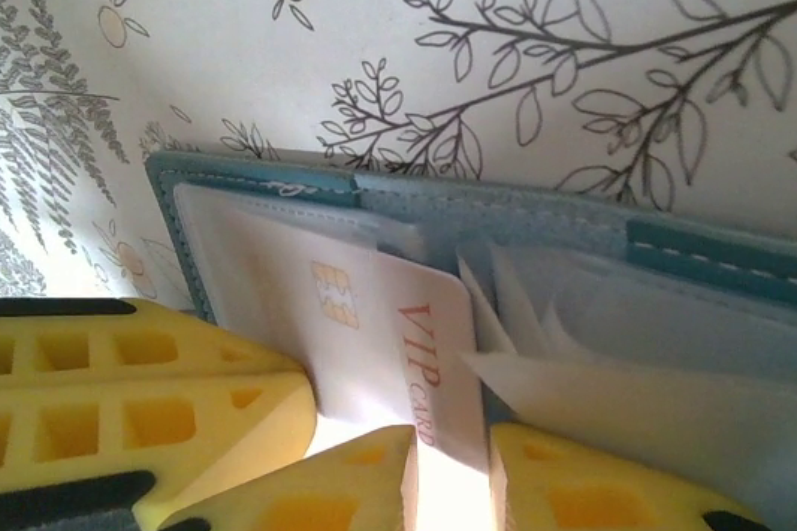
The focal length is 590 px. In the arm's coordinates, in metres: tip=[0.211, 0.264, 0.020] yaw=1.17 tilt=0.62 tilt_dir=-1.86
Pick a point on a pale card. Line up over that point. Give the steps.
Pale card: at (359, 317)
Going straight down, the gripper lands at: (458, 442)
Offset right in the picture: about -0.019 m
Offset up in the picture: about 0.018 m
Picture right, in the arm's axes = (cos(yaw), sin(yaw)) = (cos(1.17), sin(1.17)) = (0.390, 0.921)
Picture up, in the arm's axes = (-sin(yaw), cos(yaw)) = (-0.921, 0.390)
Move = offset right * picture right + offset up * picture up = -0.019 * (0.390, 0.921) + 0.018 * (-0.921, 0.390) = (-0.024, -0.010) m
Target = tip + move = (0.211, 0.264) + (-0.024, -0.010) = (0.187, 0.254) m
Distance to move = sqrt((-0.024)^2 + (-0.010)^2) = 0.026 m
Already lined up (within 0.02 m)? 0.026 >= 0.02, so no
